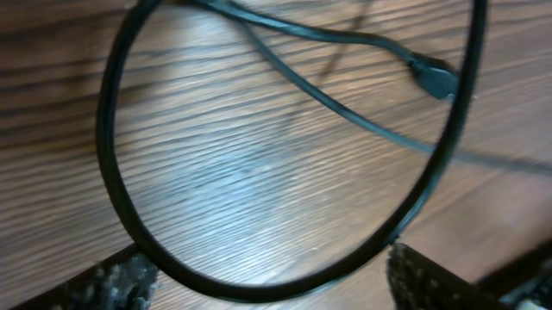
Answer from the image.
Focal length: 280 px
(1) What's the range from the camera to point (57, 89) (centimetres)? Tell me briefly.
Solution: Roughly 9.3 cm.
(2) What's the range from the camera to point (133, 119) (centimetres)? Tell me briefly.
Solution: Roughly 10.7 cm.
(3) What's the range from the camera to point (507, 180) (centimetres)? Tell me briefly.
Solution: Roughly 25.5 cm.
(4) What's the range from the camera to point (32, 101) (centimetres)? Tell me briefly.
Solution: Roughly 9.2 cm.
